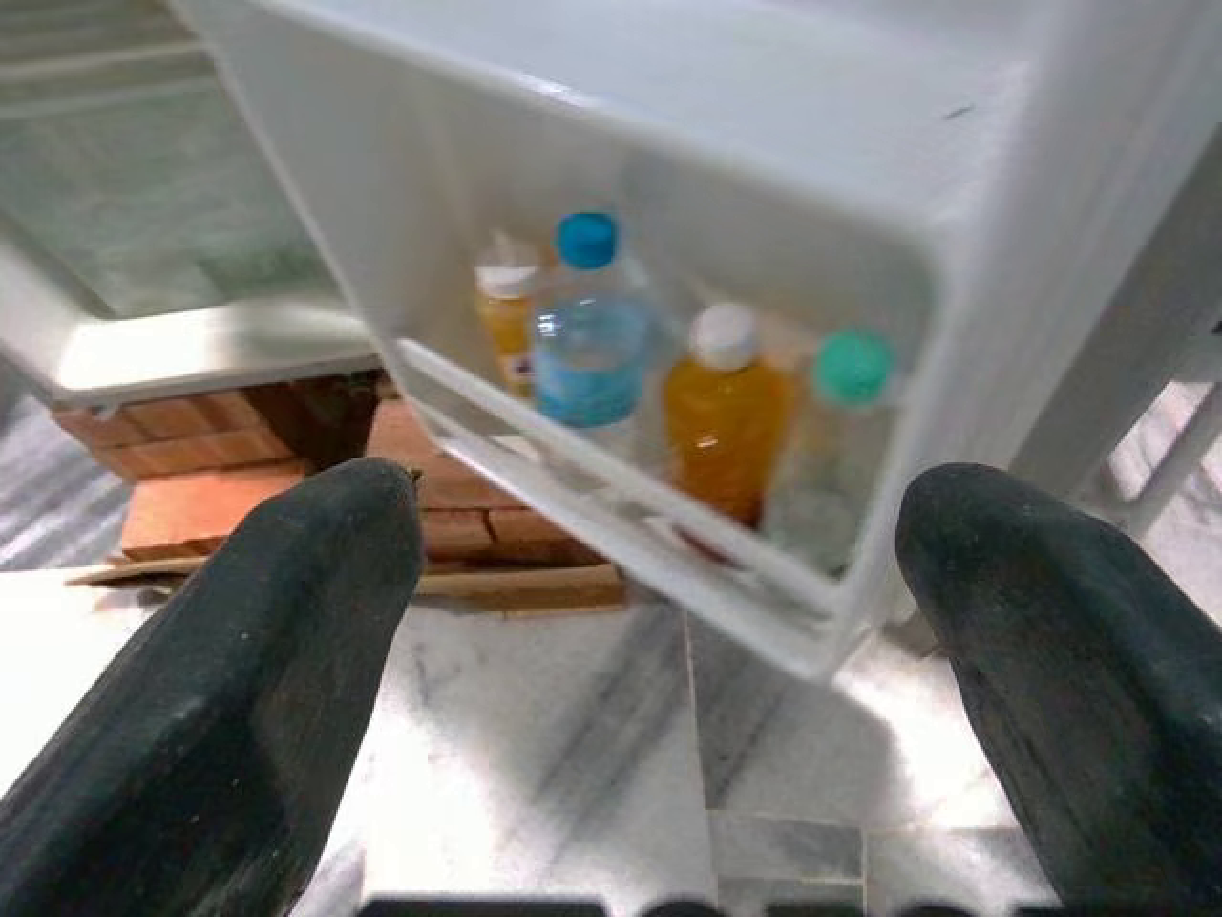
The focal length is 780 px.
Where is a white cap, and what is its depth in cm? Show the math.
Position in the image: (724, 337)
Edges: (724, 302), (724, 371)
Span in pixels = 371 - 302 = 69 px
Real span: about 3.2 cm
Depth = focal length * real span / span in pixels = 780 * 3.2 / 69 = 36.2 cm
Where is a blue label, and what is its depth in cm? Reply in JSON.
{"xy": [587, 392], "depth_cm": 42.4}
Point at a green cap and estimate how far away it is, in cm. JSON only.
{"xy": [854, 365], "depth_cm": 32.4}
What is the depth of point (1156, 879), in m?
0.061
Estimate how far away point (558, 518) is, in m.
0.514
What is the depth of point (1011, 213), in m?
0.190
